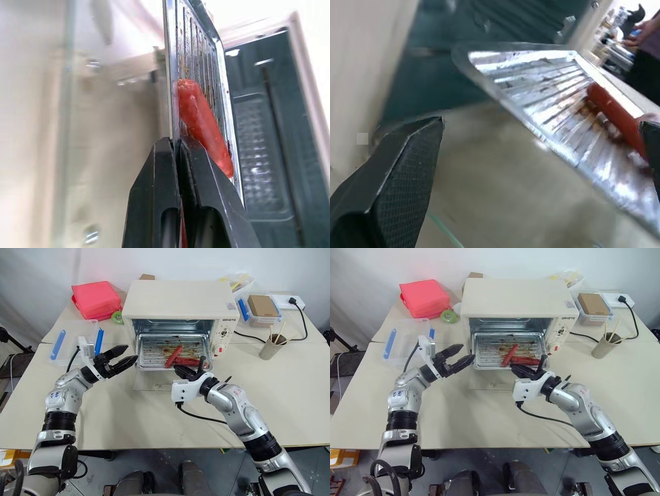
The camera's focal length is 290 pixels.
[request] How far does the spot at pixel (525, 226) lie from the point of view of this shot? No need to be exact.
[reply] 0.23 metres from the camera.
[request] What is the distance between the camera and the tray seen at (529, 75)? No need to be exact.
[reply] Somewhere near 0.25 metres.
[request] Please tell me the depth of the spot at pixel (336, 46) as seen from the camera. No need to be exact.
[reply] Around 0.15 metres.
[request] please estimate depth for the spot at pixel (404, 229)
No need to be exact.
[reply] 0.07 metres.
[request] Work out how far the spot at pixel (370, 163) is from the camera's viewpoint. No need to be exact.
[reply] About 0.07 metres from the camera.
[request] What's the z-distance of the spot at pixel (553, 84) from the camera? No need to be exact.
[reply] Roughly 0.26 metres from the viewpoint.
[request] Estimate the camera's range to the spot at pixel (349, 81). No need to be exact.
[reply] It's roughly 0.15 metres from the lens.
